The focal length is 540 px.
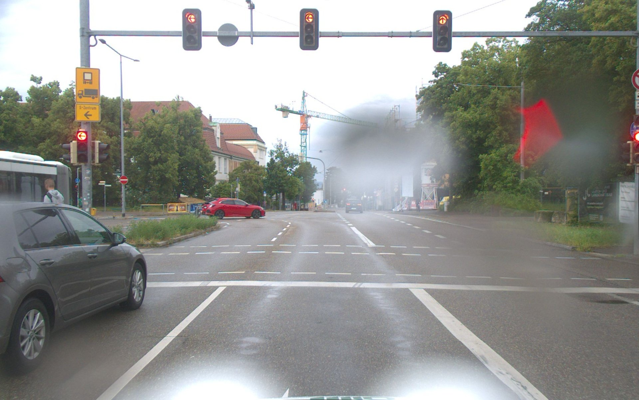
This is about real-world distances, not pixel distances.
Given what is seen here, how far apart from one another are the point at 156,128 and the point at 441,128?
98.2 ft

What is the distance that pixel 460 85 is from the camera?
4975 cm

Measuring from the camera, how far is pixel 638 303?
8.10 m

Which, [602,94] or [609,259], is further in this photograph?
[602,94]

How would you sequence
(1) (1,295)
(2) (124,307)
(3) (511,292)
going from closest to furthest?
(1) (1,295)
(2) (124,307)
(3) (511,292)

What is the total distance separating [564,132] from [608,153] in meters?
2.97

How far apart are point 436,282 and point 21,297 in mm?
6861

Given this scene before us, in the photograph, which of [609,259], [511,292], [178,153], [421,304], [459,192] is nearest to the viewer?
[421,304]

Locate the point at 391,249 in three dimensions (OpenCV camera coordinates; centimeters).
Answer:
(192, 144, 1549)

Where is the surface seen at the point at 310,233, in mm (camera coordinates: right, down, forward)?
(-582, 1437, 22003)

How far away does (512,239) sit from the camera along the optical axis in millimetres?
20385

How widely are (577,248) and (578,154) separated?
9.04 metres

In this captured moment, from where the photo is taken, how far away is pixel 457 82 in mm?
50660

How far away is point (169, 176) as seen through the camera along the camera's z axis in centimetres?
5631

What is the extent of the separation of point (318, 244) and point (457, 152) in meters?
35.7

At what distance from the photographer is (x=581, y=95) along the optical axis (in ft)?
83.0

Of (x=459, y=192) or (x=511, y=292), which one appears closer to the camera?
(x=511, y=292)

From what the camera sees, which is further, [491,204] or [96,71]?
[491,204]

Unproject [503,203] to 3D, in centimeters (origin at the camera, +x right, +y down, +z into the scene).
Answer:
(1356, 45, 4073)

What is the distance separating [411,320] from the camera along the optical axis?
6.57 meters

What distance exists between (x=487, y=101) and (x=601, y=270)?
34.4m

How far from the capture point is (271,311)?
23.3 ft

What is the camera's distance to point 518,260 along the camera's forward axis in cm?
1328
